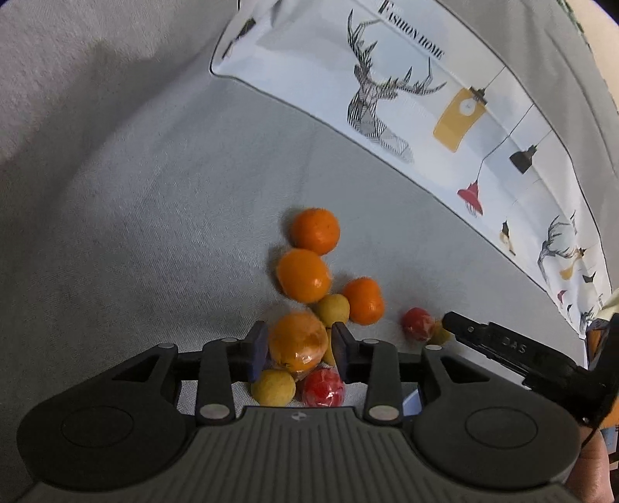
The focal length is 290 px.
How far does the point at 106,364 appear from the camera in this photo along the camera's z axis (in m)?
0.136

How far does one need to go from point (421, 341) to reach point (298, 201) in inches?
7.07

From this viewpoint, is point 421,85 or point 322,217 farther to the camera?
point 421,85

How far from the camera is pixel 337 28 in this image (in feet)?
1.006

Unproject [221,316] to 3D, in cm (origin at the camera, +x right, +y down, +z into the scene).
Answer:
(-5.4, 3.9, 18.6)

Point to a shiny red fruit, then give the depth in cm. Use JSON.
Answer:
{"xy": [323, 388], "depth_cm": 17.8}

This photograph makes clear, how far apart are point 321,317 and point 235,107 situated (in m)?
0.224

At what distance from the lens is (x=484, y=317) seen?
349 millimetres

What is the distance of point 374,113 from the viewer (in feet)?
1.266

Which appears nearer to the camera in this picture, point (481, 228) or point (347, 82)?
point (347, 82)

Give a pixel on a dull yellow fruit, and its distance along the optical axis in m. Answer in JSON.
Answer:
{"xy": [273, 388], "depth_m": 0.164}

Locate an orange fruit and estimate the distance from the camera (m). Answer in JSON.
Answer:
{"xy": [298, 341], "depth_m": 0.159}

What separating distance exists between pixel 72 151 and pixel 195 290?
0.394ft

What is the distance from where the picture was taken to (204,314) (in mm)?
181

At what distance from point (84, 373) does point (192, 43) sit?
0.243m

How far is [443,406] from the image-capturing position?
5.8cm

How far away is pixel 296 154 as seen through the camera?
28.0 cm

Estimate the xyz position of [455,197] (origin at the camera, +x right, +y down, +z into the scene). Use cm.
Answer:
(26.2, -10.3, 43.3)

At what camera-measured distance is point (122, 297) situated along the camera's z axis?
157mm

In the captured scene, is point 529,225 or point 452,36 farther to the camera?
point 529,225
